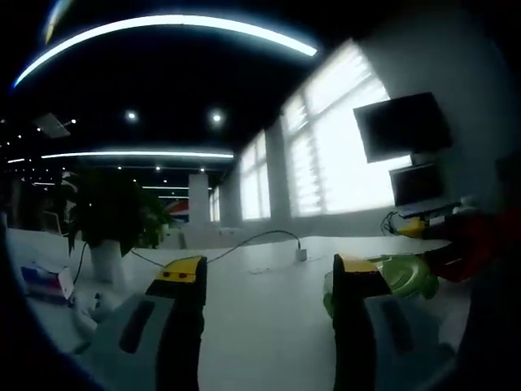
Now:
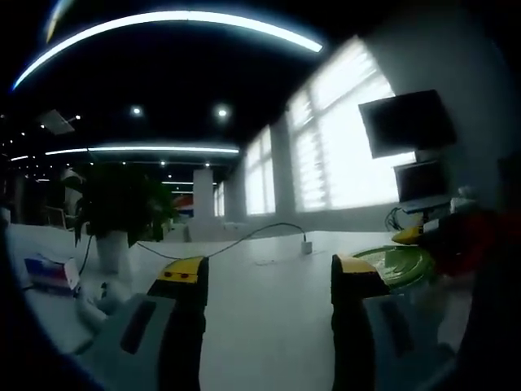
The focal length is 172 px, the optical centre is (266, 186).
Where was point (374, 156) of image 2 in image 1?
[369, 160]
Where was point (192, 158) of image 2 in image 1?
[187, 163]
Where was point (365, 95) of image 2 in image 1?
[360, 99]
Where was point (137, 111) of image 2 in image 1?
[132, 116]
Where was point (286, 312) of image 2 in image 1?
[281, 321]
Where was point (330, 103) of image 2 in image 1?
[324, 108]
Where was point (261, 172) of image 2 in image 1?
[256, 177]
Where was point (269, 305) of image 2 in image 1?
[264, 313]
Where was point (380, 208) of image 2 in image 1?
[376, 212]
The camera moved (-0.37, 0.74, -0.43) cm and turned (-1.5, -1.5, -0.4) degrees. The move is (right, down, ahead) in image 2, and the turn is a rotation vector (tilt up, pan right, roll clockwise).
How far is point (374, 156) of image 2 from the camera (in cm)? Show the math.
Same point in image 1: (369, 160)
Lens distortion: too large to triangulate
Estimated depth ≈ 83.4 cm
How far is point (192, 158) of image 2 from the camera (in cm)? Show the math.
Same point in image 1: (187, 163)
Lens distortion: too large to triangulate
Estimated depth ≈ 477.3 cm
